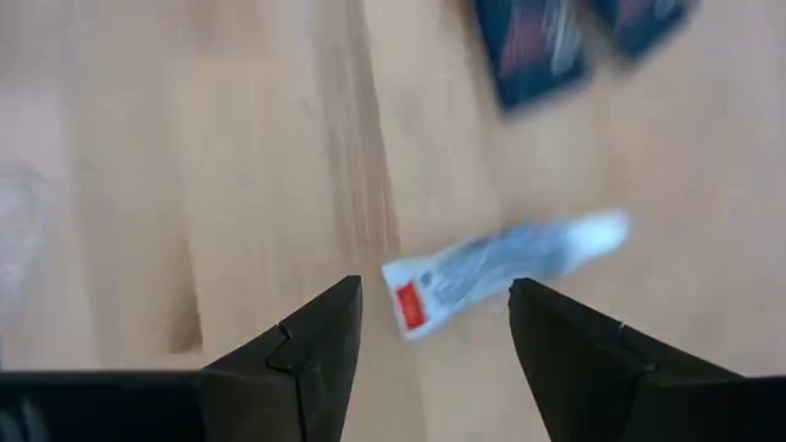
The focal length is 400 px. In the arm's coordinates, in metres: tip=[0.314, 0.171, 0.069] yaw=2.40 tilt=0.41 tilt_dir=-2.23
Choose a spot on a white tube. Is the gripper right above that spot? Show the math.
White tube: pixel (493, 265)
Going straight down, the gripper lands at: (425, 272)
Gap right in the image ≈ 0.030 m
Gap up in the image ≈ 0.003 m
Image right, in the arm's axes = (cos(yaw), sin(yaw)) = (cos(2.40), sin(2.40)) = (-0.737, 0.675)
Image up, in the arm's axes = (-sin(yaw), cos(yaw)) = (-0.675, -0.737)
Move = gap right × image right + gap up × image up = 0.030 × (-0.737, 0.675) + 0.003 × (-0.675, -0.737) = (-0.024, 0.018) m
Goal = tip + move = (0.314, 0.171) + (-0.024, 0.018) = (0.290, 0.189) m
Length of the move = √((-0.024)² + 0.018²) = 0.030 m
Lined up (within 0.02 m)? 0.030 ≥ 0.02, so no
